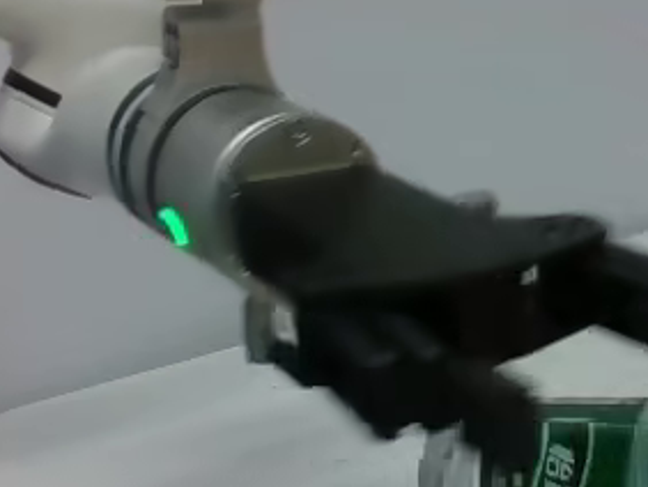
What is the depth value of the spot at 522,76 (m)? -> That's 0.858 meters.
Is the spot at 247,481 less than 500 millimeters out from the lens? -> No.
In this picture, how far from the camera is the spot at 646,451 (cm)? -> Somewhere near 43.5 centimeters.
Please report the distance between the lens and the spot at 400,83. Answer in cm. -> It's about 85.2 centimeters away.
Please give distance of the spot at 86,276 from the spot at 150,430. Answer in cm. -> 15.1 centimeters or so.
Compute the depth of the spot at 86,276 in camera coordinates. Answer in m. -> 0.853 meters.
